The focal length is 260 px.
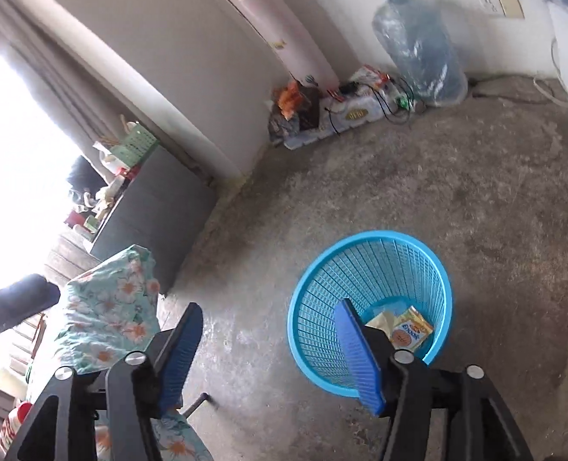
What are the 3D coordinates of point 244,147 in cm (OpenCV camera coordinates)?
(-18.6, -40.3, 122.7)

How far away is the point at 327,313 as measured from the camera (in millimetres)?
456

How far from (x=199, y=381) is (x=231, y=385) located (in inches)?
5.60

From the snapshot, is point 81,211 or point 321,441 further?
point 81,211

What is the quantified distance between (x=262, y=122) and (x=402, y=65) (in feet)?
2.48

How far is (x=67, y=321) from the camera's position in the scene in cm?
31.3

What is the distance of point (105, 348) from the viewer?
31.0cm

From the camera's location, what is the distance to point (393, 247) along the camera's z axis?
1.314 ft

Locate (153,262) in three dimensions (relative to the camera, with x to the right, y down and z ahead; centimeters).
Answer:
(-33.9, 8.1, 62.2)

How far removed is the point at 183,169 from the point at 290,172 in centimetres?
49.7

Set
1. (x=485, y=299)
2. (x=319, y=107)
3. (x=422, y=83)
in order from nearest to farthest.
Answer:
1. (x=485, y=299)
2. (x=422, y=83)
3. (x=319, y=107)

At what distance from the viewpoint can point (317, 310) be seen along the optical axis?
17.31 inches

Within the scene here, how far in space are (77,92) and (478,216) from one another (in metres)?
1.66

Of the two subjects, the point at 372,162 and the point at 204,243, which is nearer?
the point at 372,162

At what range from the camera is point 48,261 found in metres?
1.59

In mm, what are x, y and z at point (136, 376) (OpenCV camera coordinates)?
(-45, 45, 63)

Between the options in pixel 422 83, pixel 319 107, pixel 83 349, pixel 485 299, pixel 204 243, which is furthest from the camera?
pixel 204 243

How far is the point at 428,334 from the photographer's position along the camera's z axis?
1.382ft

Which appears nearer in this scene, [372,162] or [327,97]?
[372,162]

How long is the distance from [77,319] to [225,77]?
3.845 feet

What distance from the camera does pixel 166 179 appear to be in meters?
1.07

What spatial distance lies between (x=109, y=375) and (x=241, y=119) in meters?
1.28

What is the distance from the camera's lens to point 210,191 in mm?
1247
